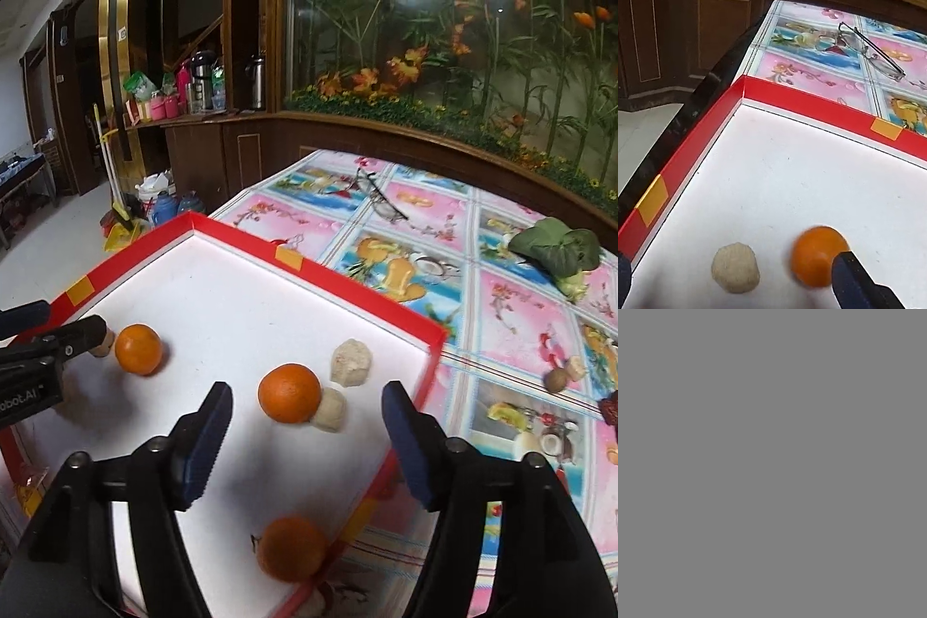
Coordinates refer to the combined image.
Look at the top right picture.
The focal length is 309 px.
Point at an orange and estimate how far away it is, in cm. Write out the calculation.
Position in the image: (815, 256)
Edges: (800, 283), (832, 228)
Size in the image = sqrt((832 - 800)**2 + (283 - 228)**2) = 64 px
Physical size ~ 3.0 cm
Depth = focal length * physical size / size in the image = 309 * 3.0 / 64 = 14.5 cm
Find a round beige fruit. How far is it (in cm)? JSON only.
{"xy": [736, 267], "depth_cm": 13.6}
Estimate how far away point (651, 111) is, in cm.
143.9
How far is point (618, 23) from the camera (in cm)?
109.9
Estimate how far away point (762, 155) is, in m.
0.210
